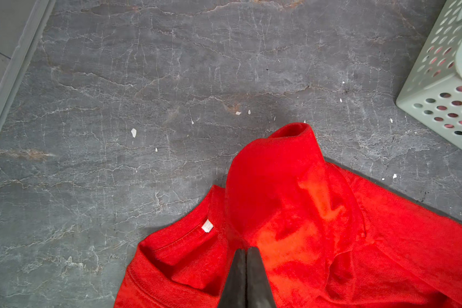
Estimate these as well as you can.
Prompt: If the basket near (443, 97) were pushed to the right in the image, would it end up nearer the photo's centre?
Response: No

Prompt: Should the gripper head left in the camera's view if it wants to get sideways closer to the white label near (208, 225)?
Response: Yes

Prompt: Suppose the basket near (443, 97) gets flicked horizontally so it crosses the whole picture before leaving. Does it go right or left?
Response: Left

Prompt: Which half of the picture (right or left) would you mask so that the part of the bright red t-shirt near (370, 263) stays visible?
Response: Left

